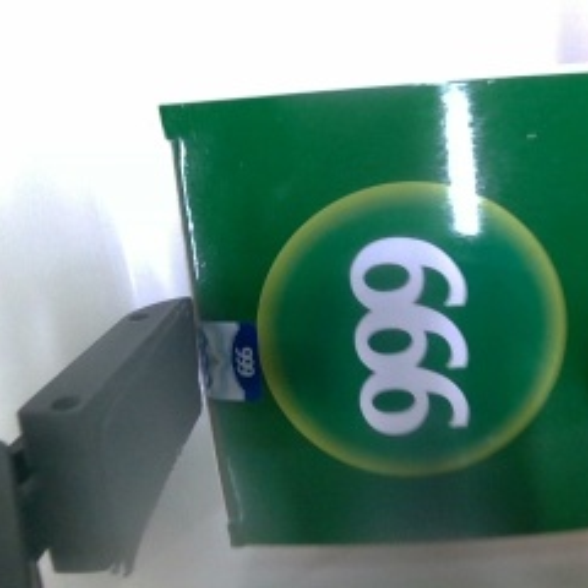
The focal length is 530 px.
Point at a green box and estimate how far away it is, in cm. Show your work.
Location: (400, 211)
Opposite edges: (393, 86), (429, 538)
Apparent size = √((429 - 393)² + (538 - 86)²) = 453 px
Real size ≈ 7.1 cm
Distance from the camera = focal length × real size / apparent size = 530 × 7.1 / 453 = 8.3 cm
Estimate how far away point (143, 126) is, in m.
0.167
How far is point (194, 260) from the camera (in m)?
0.080
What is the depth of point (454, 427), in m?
0.099
